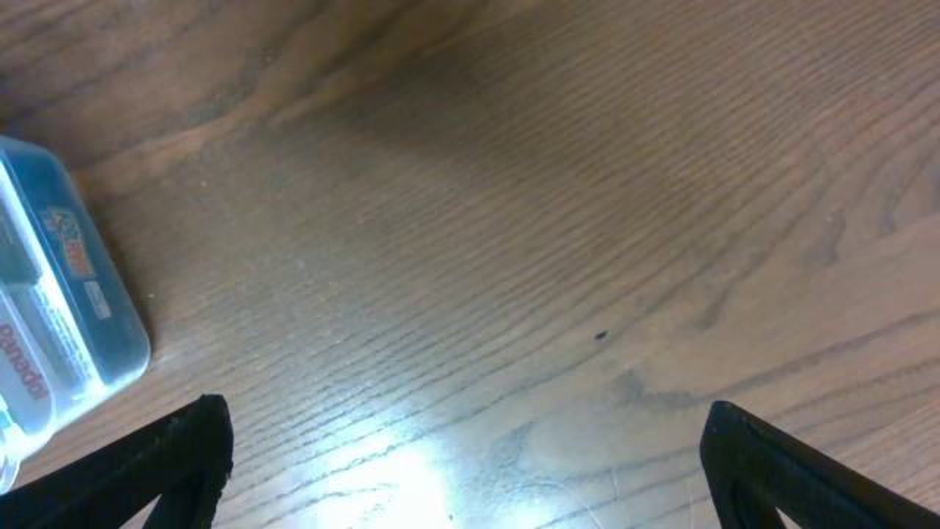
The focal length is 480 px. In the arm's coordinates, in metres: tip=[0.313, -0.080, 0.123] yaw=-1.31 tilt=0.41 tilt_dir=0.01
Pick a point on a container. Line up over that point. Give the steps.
Container: pixel (74, 335)
Where the gripper would land: (436, 326)
Offset right in the picture: about -0.142 m
Offset up in the picture: about 0.003 m
Picture right, in the arm's axes = (cos(yaw), sin(yaw)) = (cos(-1.31), sin(-1.31)) = (0.258, -0.966)
Picture up, in the arm's axes = (-sin(yaw), cos(yaw)) = (0.966, 0.258)
Move = offset right * picture right + offset up * picture up = -0.142 * (0.258, -0.966) + 0.003 * (0.966, 0.258) = (-0.034, 0.138) m
New position = tip + move = (0.313, -0.080) + (-0.034, 0.138) = (0.279, 0.058) m
Length of the move = sqrt((-0.034)^2 + 0.138^2) = 0.142 m
Already lined up (within 0.02 m)? 0.142 >= 0.02, so no
